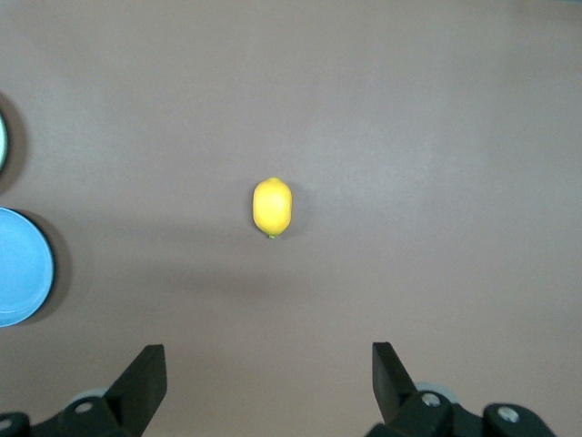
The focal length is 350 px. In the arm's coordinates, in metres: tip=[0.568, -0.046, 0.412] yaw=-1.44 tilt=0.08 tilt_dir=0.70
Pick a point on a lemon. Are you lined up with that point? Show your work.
Lemon: pixel (271, 199)
Where the gripper would land: (295, 244)
Offset right in the image ≈ -0.032 m
Offset up in the image ≈ 0.072 m
Image right, in the arm's axes = (cos(yaw), sin(yaw)) = (cos(-1.44), sin(-1.44)) = (0.130, -0.991)
Image up, in the arm's axes = (-sin(yaw), cos(yaw)) = (0.991, 0.130)
Move = offset right × image right + offset up × image up = -0.032 × (0.130, -0.991) + 0.072 × (0.991, 0.130) = (0.067, 0.041) m
Goal = tip + move = (0.568, -0.046) + (0.067, 0.041) = (0.635, -0.005) m
Distance to move = √(0.067² + 0.041²) = 0.079 m
Lined up (within 0.02 m)? 0.079 ≥ 0.02, so no
